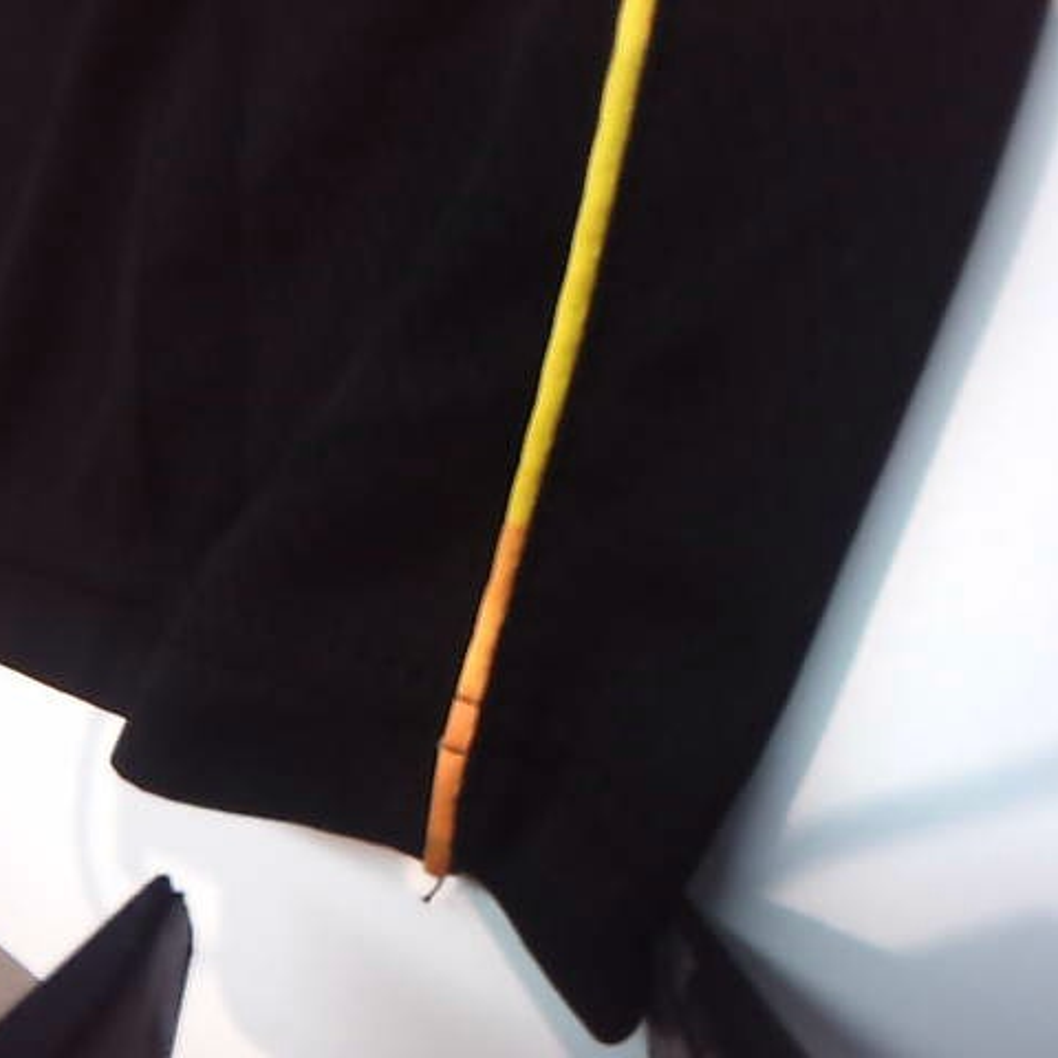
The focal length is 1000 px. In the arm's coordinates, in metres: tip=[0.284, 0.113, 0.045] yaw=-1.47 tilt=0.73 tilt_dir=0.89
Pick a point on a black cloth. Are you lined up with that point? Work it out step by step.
Black cloth: at (179, 285)
Going straight down, the gripper lands at: (530, 853)
Error right in the image: about -0.058 m
Error up in the image: about 0.066 m
Image right, in the arm's axes = (cos(yaw), sin(yaw)) = (cos(-1.47), sin(-1.47)) = (0.101, -0.995)
Image up, in the arm's axes = (-sin(yaw), cos(yaw)) = (0.995, 0.101)
Move = error right * image right + error up * image up = -0.058 * (0.101, -0.995) + 0.066 * (0.995, 0.101) = (0.060, 0.064) m
New position = tip + move = (0.284, 0.113) + (0.060, 0.064) = (0.344, 0.177) m
Distance to move = sqrt(0.060^2 + 0.064^2) = 0.088 m
Lined up (within 0.02 m)? 0.088 >= 0.02, so no
